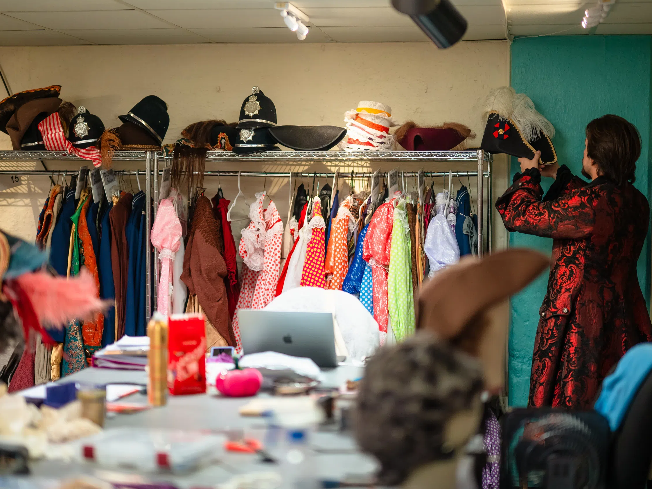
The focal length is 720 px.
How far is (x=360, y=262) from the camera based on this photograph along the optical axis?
161 inches

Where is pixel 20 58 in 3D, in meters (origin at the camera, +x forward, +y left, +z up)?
(4.92, 2.08, 1.26)

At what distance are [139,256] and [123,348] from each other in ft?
5.26

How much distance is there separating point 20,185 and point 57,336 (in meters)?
1.29

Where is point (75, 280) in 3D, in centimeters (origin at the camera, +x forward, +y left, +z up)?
(187, 65, -9)

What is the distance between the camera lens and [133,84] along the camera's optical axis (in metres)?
4.82

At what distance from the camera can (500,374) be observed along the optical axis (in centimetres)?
164

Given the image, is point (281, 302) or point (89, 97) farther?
point (89, 97)

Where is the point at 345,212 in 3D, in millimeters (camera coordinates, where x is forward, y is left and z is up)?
(4083, -109, 181)

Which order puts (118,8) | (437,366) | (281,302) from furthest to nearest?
1. (118,8)
2. (281,302)
3. (437,366)

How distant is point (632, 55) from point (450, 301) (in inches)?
126

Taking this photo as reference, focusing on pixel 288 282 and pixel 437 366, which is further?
pixel 288 282

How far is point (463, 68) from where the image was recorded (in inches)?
175

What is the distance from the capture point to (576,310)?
3385mm

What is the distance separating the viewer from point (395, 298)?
3921mm

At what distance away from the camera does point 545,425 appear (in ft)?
6.09

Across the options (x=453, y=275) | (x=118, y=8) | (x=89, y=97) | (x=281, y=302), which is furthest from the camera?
(x=89, y=97)

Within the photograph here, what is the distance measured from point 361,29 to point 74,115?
1831 mm

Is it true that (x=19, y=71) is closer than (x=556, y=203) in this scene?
No

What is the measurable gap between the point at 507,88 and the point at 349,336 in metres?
1.82

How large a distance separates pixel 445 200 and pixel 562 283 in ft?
2.94

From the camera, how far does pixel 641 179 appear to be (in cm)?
409

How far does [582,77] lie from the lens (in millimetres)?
4133
